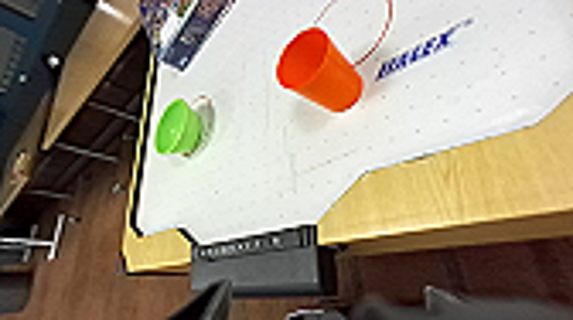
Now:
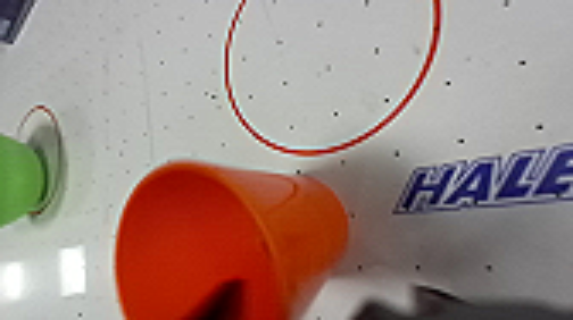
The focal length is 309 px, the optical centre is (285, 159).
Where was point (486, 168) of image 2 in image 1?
[405, 54]
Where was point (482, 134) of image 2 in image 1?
[404, 44]
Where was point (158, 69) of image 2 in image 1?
[273, 59]
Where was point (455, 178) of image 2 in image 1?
[395, 62]
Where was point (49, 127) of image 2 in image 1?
[204, 106]
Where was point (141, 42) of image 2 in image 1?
[265, 50]
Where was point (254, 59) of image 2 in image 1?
hidden
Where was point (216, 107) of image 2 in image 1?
hidden
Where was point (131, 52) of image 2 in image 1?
[259, 56]
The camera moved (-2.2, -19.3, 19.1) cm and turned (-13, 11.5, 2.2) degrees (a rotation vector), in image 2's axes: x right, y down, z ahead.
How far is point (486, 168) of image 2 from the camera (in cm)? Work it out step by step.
In image 1: (405, 54)
Lens distortion: small
Corrected for the turn = (405, 54) rotated by (13, -11.5, -2.2) degrees = (341, -27)
Shift in y = -27 - 168 = -195 px
Pixels from centre = -27 - 159 = -186 px
Depth = (focal length * move down - pixels from centre * move ahead) / shift = (309 * (-19.3) - (-186) * 19.1) / (-195) = (-5963.7 - (-3552.6)) / (-195) = -2411.1 / (-195) = 12.4 cm
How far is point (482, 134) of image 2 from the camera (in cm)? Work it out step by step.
In image 1: (404, 44)
Lens distortion: small
Corrected for the turn = (404, 44) rotated by (13, -11.5, -2.2) degrees = (340, -39)
Shift in y = -39 - 134 = -173 px
Pixels from centre = -39 - 159 = -198 px
Depth = (focal length * move down - pixels from centre * move ahead) / shift = (309 * (-19.3) - (-198) * 19.1) / (-173) = (-5963.7 - (-3781.8)) / (-173) = -2181.9 / (-173) = 12.6 cm
